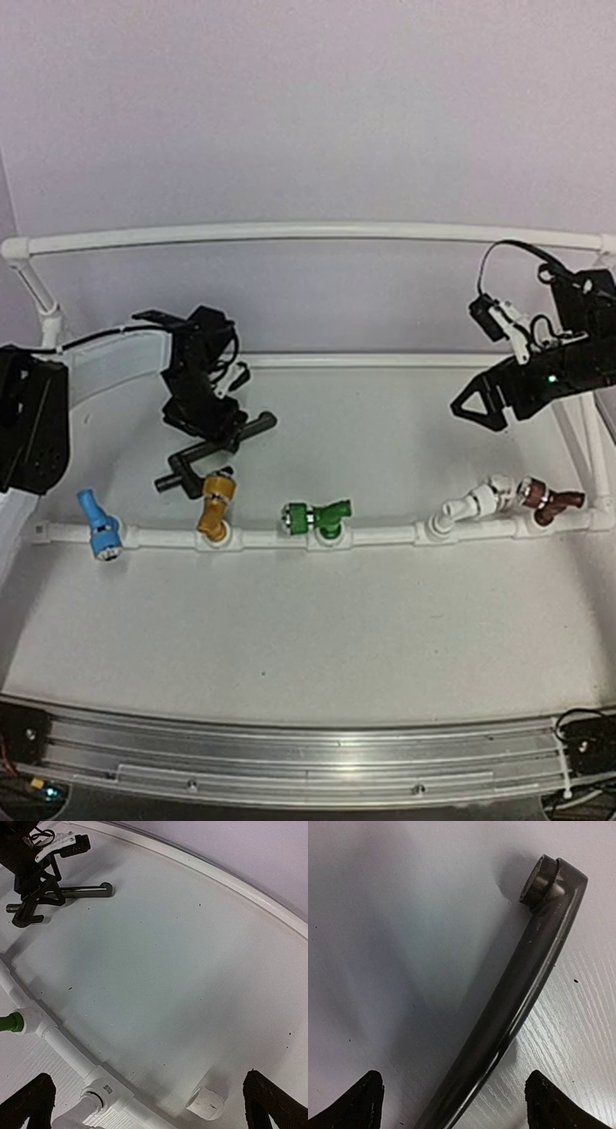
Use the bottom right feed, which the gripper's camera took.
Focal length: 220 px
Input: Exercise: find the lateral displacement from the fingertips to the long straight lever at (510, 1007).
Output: The sideways correction needed to align the end effector with the long straight lever at (510, 1007) is 2.1 cm right.
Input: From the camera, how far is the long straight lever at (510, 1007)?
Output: Measured from the camera, the long straight lever at (510, 1007) is 8.4 cm away.
